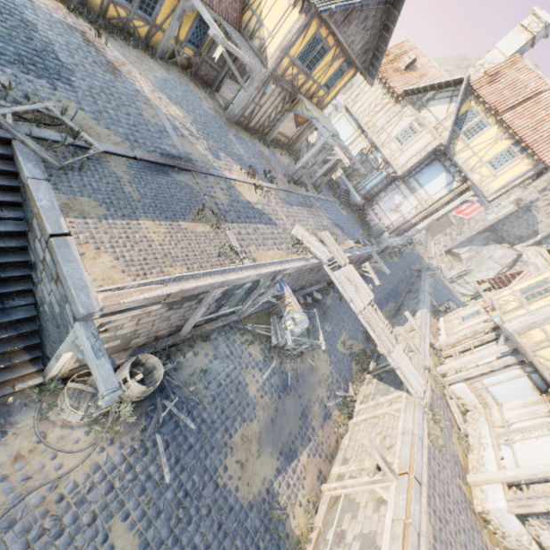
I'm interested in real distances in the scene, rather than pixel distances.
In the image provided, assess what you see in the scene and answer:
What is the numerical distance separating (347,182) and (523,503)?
1961 cm

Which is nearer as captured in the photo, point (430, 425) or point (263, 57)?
point (430, 425)

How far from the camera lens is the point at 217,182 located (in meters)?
10.5

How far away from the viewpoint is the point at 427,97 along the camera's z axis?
1901cm

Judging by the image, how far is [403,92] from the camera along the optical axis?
63.3ft

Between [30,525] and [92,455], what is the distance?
138cm

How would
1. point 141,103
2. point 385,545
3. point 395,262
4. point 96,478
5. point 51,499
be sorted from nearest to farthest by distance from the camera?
point 51,499, point 96,478, point 385,545, point 141,103, point 395,262

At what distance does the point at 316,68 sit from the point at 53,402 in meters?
17.3

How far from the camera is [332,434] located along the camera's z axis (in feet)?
40.5

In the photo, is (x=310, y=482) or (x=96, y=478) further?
(x=310, y=482)

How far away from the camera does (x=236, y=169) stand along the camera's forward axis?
40.1 feet

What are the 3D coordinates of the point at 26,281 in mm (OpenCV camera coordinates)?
(-5462, 146, 6205)

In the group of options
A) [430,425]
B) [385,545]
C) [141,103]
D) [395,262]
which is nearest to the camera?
[385,545]

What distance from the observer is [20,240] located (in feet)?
19.8

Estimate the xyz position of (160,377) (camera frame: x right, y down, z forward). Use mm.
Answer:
(-3014, 2698, 7524)

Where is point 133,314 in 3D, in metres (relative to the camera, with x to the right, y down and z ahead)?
(-3.02, 0.85, 6.05)

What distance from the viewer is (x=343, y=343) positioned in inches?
659

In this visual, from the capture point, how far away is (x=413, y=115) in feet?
63.5

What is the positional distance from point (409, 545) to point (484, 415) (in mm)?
9507

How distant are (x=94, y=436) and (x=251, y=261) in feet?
19.9

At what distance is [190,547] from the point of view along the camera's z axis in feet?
22.7

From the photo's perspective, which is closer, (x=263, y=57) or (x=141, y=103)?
(x=141, y=103)

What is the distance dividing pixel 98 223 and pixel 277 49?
1181 centimetres
